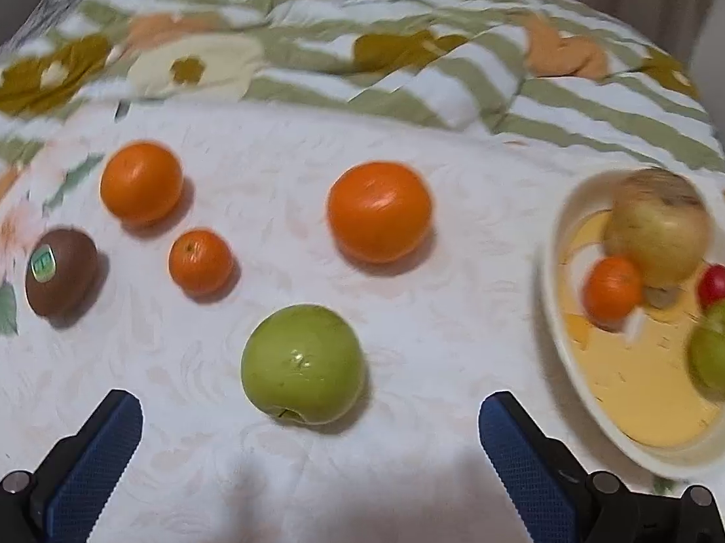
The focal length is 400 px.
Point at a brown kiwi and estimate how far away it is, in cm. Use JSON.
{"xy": [61, 273], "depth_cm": 21.6}
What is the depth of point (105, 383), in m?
0.214
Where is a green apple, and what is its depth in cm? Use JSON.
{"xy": [302, 363], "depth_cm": 15.8}
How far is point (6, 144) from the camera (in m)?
0.677
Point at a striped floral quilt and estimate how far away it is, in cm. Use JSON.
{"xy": [371, 52], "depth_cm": 58.7}
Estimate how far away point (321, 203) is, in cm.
25.3
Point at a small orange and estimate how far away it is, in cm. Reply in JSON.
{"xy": [613, 289], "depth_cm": 16.5}
